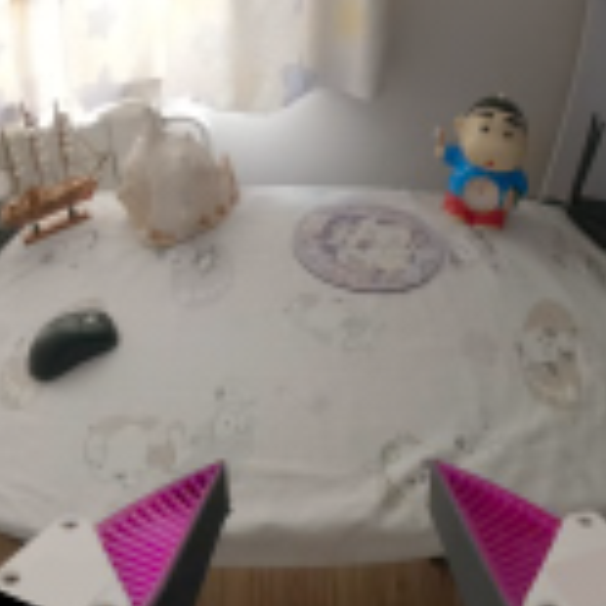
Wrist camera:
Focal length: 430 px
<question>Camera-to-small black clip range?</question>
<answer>no small black clip in this image</answer>
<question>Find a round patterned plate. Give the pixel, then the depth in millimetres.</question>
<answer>(368, 246), 625mm</answer>
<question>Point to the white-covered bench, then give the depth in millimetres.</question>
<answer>(324, 373), 460mm</answer>
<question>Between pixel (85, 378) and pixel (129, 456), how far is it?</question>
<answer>118mm</answer>
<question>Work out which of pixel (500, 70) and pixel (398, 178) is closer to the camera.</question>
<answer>pixel (500, 70)</answer>
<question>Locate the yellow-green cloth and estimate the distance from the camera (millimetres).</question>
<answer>not visible</answer>
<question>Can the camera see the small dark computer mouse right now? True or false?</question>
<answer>true</answer>
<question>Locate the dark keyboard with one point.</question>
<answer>no dark keyboard in this image</answer>
